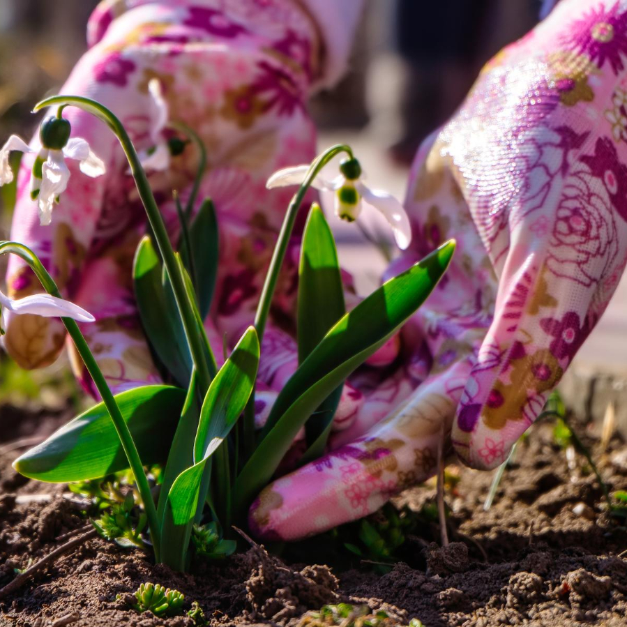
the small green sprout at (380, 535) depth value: 43.6 cm
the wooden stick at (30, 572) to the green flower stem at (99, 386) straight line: 6.8 cm
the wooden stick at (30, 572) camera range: 41.9 cm
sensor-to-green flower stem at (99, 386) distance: 38.5 cm
